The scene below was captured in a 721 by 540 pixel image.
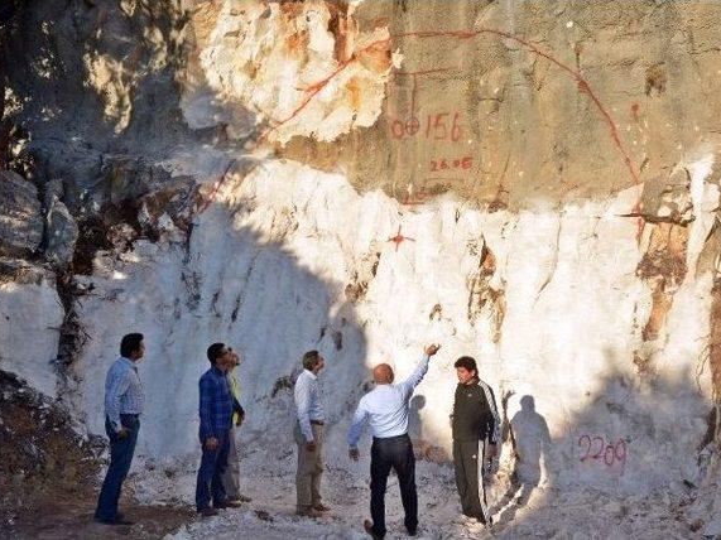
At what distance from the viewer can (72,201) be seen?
13.6 m

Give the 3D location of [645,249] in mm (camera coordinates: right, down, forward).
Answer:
(2916, -213, 9998)

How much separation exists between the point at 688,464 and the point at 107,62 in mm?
10287

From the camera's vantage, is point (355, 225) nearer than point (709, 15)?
No

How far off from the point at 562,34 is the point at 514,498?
17.3 ft

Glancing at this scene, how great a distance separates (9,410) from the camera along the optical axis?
33.9 feet

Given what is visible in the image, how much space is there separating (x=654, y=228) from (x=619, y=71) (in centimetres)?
192

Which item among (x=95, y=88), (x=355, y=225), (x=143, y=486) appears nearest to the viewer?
(x=143, y=486)

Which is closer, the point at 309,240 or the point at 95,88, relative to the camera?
the point at 309,240

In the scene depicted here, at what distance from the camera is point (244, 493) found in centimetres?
998

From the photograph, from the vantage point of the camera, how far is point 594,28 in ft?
36.0

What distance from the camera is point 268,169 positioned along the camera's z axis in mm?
13039

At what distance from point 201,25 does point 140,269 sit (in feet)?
12.6

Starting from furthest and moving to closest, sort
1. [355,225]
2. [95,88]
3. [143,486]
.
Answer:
[95,88] > [355,225] > [143,486]

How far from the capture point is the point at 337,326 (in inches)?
458

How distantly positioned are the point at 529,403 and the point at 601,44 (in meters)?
4.09

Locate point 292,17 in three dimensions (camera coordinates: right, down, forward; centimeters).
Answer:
(-94, -350, 1361)

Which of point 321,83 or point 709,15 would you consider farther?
point 321,83

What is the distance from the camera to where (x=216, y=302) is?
12.4 meters

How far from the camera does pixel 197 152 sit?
45.0 feet

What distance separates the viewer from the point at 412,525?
27.7ft

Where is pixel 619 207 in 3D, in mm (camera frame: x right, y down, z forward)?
(2723, -658, 10298)

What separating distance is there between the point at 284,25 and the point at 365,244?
12.1 ft
